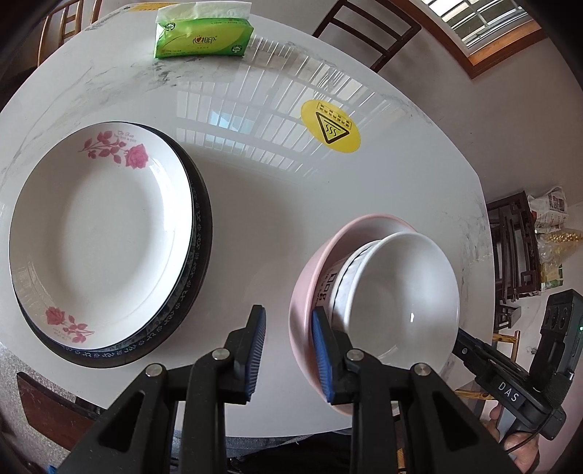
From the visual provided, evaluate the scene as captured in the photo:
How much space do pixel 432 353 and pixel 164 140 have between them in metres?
0.259

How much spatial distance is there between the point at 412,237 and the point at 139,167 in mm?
211

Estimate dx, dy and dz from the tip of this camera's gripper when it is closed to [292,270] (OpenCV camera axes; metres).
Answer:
(0.004, -0.018, 0.075)

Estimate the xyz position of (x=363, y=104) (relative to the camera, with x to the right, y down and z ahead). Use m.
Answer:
(0.139, -0.270, 0.325)

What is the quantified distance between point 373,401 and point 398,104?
22.80 inches

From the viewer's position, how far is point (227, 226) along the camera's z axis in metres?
0.189

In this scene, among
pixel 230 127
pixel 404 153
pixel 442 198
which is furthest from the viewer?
pixel 442 198

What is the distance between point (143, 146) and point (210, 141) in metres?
0.075

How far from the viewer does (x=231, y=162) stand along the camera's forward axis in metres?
0.201

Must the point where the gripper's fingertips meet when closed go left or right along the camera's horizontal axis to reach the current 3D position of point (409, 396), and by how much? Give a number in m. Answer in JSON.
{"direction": "right", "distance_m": 0.042}

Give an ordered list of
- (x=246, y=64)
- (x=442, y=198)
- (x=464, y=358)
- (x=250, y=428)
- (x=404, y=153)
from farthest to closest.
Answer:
(x=442, y=198)
(x=404, y=153)
(x=246, y=64)
(x=250, y=428)
(x=464, y=358)

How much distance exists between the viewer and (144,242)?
14.3 centimetres

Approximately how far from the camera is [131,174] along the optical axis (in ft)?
0.467

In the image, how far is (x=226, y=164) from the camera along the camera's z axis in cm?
19.9

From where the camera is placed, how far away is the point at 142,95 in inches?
6.70

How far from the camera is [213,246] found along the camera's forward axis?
0.181 meters

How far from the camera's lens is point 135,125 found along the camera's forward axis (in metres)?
0.126

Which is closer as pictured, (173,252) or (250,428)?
(173,252)

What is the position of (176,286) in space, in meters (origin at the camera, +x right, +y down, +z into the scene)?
(-0.073, 0.023, 0.133)

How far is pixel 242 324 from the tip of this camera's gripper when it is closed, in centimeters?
6.6

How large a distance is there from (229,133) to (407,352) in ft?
0.858

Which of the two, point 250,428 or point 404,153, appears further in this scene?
point 404,153

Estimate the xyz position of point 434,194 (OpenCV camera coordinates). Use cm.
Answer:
(28.8, -11.3, 35.8)

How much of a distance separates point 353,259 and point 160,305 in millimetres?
119

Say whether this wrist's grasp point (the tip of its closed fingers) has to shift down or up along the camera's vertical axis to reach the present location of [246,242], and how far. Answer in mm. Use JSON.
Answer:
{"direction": "up", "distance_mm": 43}

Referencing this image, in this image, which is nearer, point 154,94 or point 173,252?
point 173,252

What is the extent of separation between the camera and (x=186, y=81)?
0.641 feet
